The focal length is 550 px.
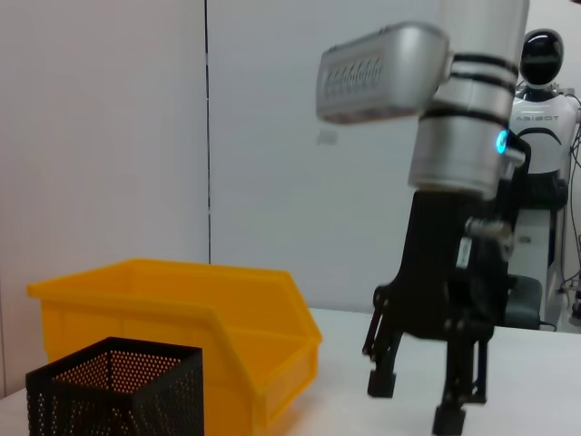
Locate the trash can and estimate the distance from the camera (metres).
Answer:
[182, 310], 0.406 metres

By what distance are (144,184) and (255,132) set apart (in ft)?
0.679

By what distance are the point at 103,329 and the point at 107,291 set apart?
0.105 metres

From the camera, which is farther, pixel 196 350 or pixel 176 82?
pixel 176 82

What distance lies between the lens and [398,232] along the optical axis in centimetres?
81.3

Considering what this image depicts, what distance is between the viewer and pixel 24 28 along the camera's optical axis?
543mm

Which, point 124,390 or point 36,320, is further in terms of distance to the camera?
point 36,320

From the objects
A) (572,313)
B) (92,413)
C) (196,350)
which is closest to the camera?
(92,413)

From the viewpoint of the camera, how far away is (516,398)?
0.530 m

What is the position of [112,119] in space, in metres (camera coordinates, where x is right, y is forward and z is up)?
(-0.207, 0.669, 0.121)

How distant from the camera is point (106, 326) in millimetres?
442

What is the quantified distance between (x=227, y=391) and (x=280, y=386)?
4.7 cm

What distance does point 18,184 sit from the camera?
0.545 metres

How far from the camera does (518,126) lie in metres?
2.143

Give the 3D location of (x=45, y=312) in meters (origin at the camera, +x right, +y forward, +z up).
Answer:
(-0.199, 0.465, -0.077)

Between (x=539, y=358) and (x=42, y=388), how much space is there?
1.784 ft

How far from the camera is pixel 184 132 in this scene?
82.0 cm

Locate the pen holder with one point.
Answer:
[113, 391]

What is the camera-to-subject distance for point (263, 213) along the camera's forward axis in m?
0.868
